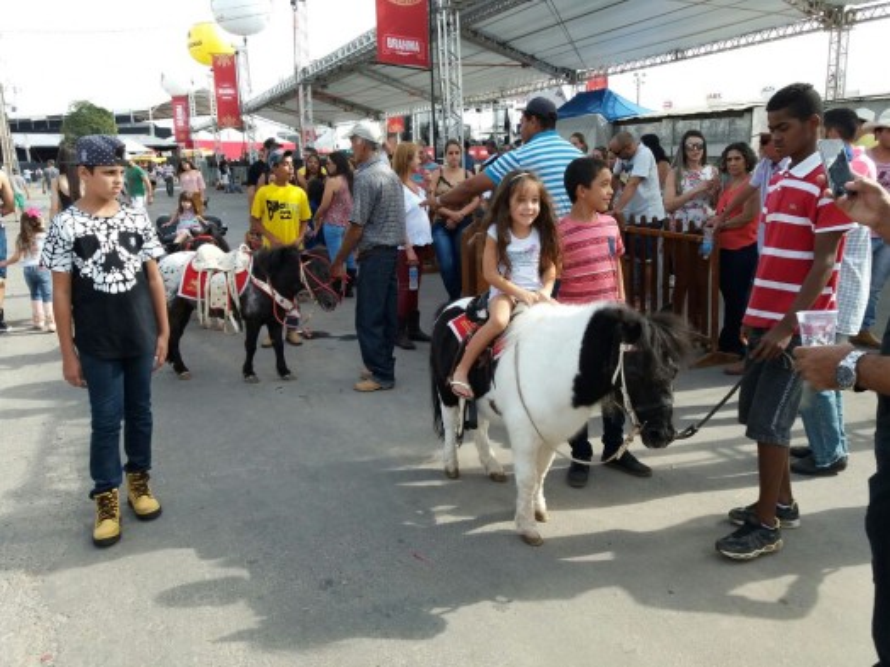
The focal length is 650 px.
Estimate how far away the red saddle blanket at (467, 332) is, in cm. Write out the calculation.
Opposite edges: (448, 321), (499, 355)
Physical size ~ 35.5 cm
Size in pixels = sqrt((499 - 448)**2 + (355 - 321)**2) = 61 px
Depth = focal length * physical size / size in pixels = 650 * 35.5 / 61 = 378.3 cm
